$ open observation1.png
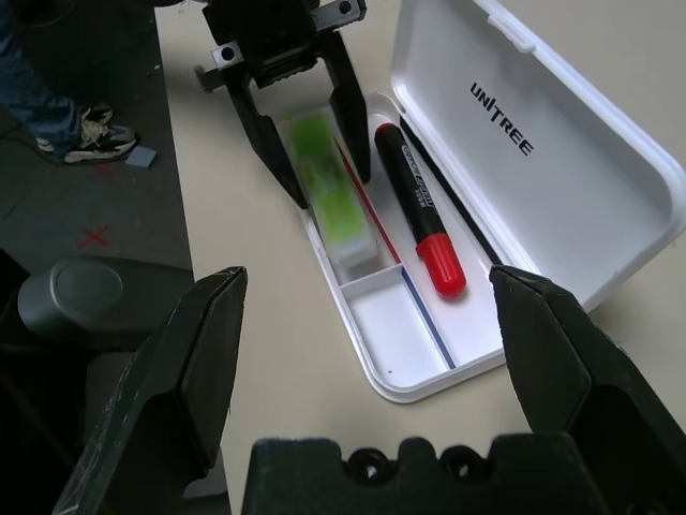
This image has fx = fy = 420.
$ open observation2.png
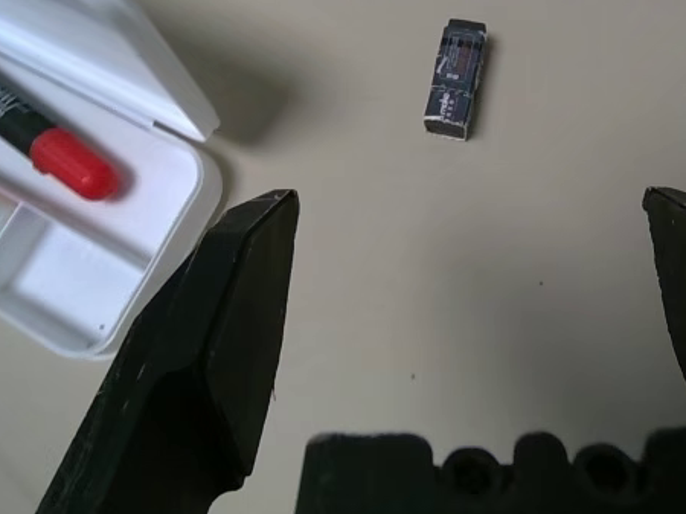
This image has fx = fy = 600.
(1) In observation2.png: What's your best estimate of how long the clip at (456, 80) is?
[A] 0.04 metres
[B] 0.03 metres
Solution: A
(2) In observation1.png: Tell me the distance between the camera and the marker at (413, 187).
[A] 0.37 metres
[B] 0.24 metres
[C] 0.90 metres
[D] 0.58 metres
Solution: B
